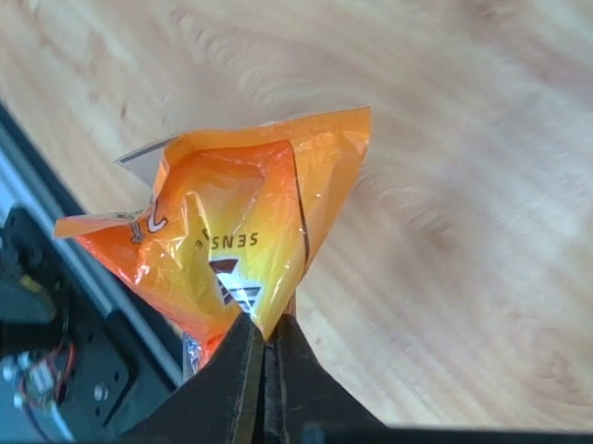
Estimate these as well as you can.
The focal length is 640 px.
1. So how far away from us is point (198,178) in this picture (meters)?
I'd say 0.138 meters.
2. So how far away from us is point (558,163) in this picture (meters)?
I'd say 0.281 meters.
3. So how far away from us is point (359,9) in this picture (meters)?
I'd say 0.338 meters.
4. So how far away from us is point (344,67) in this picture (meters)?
I'd say 0.344 meters.
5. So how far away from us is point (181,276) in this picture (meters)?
I'd say 0.136 meters.
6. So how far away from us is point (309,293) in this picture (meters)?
I'd say 0.363 meters.
